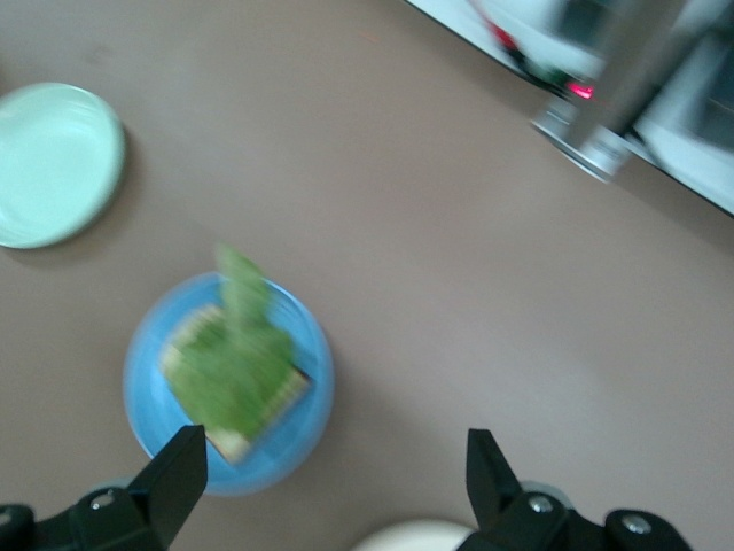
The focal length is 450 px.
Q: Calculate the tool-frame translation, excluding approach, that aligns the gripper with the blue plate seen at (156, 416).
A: Left 7.5 inches, then down 4.0 inches
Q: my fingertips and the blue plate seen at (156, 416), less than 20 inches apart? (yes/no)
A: Yes
